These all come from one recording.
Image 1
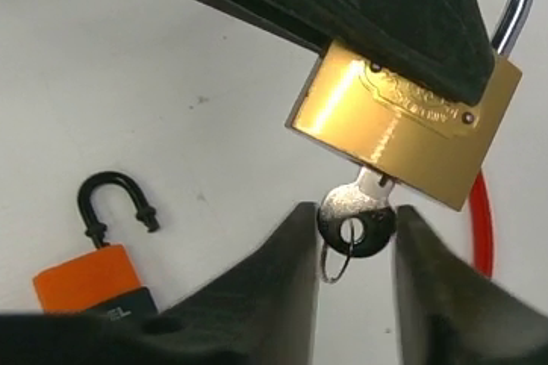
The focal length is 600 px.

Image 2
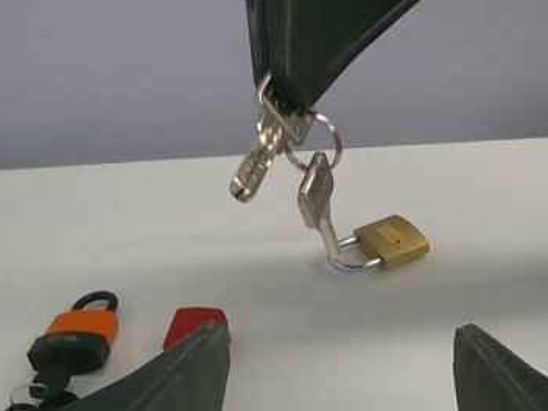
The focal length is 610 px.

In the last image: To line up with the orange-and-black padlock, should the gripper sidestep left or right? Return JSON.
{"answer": "left"}
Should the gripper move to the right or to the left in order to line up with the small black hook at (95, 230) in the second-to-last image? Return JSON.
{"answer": "left"}
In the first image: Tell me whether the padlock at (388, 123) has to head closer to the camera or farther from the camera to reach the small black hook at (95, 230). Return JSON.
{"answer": "farther"}
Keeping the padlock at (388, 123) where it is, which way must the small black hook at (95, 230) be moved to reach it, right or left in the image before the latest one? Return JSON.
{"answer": "right"}
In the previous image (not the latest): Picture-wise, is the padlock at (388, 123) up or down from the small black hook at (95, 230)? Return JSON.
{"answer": "up"}
